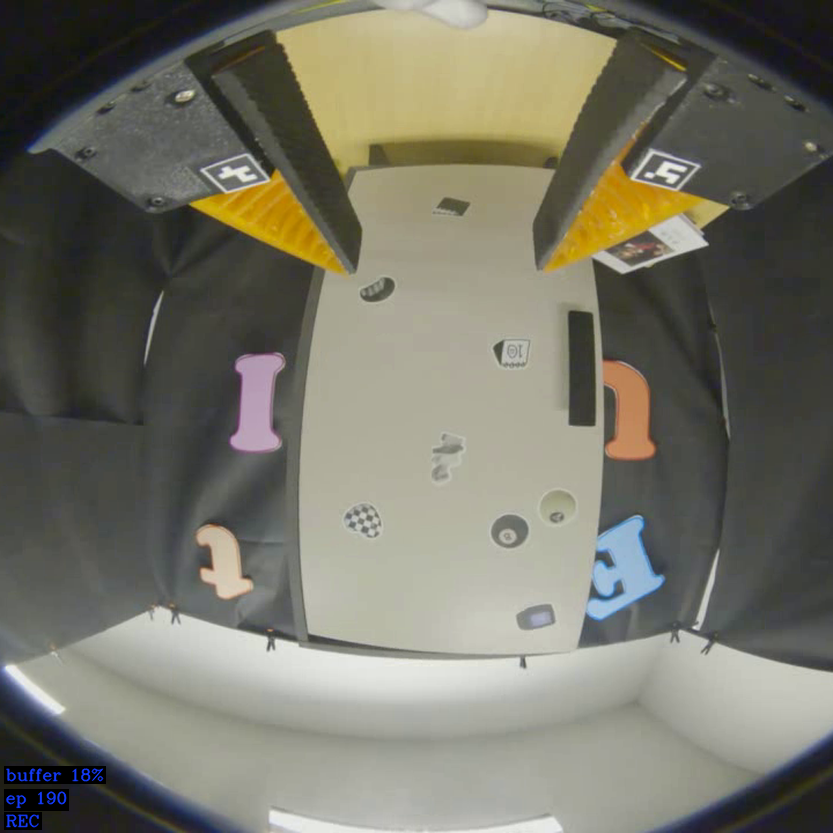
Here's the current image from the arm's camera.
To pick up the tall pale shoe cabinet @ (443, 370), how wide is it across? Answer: 0.372 m
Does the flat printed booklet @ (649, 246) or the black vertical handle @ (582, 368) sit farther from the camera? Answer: the flat printed booklet
